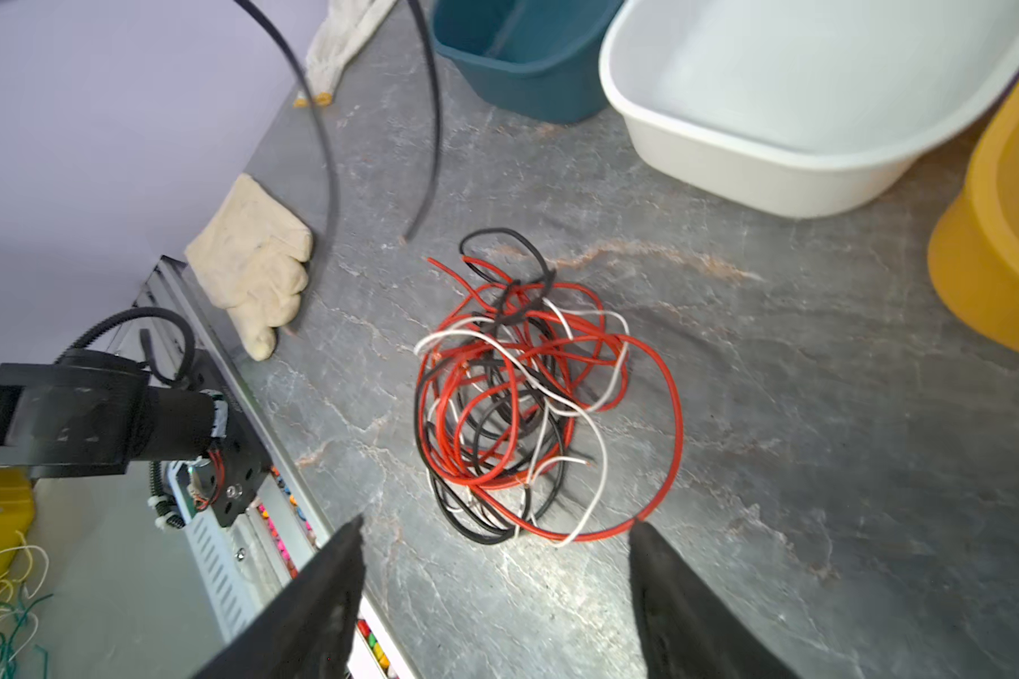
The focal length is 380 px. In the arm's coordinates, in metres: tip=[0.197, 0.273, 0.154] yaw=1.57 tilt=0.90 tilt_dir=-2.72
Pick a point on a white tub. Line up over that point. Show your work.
White tub: pixel (781, 102)
Spot straight below the gripper: (606, 498)
Error right in the image ≈ 0.124 m
Error up in the image ≈ 0.206 m
Image right, in the arm's axes = (cos(yaw), sin(yaw)) = (cos(1.57), sin(1.57)) = (0.001, 1.000)
Image up, in the arm's axes = (-sin(yaw), cos(yaw)) = (-1.000, 0.001)
Move = error right * image right + error up * image up = 0.124 * (0.001, 1.000) + 0.206 * (-1.000, 0.001) = (-0.206, 0.124) m
New position = tip + move = (0.197, 0.273) + (-0.206, 0.124) = (-0.009, 0.397) m
Distance to move = sqrt((-0.206)^2 + 0.124^2) = 0.240 m
Lined up already (within 0.02 m)? 0.240 >= 0.02, so no
